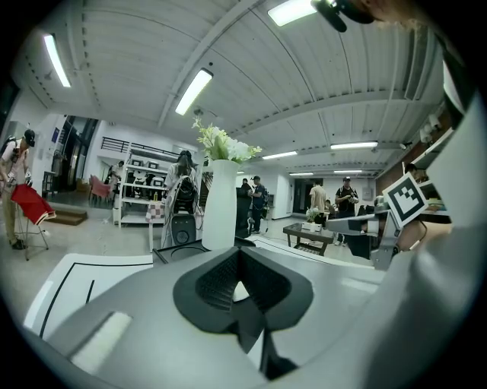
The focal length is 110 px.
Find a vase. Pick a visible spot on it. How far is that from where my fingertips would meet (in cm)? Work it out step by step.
Where the fingertips would meet: pixel (248, 244), depth ~ 11.0 cm
Vase: pixel (220, 204), depth ~ 27.7 cm
Forward = object depth - fingertip depth = 27.7 - 11.0 = 16.7 cm
Right of the fingertips ~ -5.7 cm
Down from the fingertips ~ -2.3 cm
Distance = sqrt(forward**2 + right**2 + down**2) = sqrt(16.7**2 + (-5.7)**2 + (-2.3)**2) = 17.8 cm
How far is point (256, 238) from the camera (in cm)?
58.5
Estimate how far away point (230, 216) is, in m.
0.284
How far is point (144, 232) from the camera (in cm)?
206.3
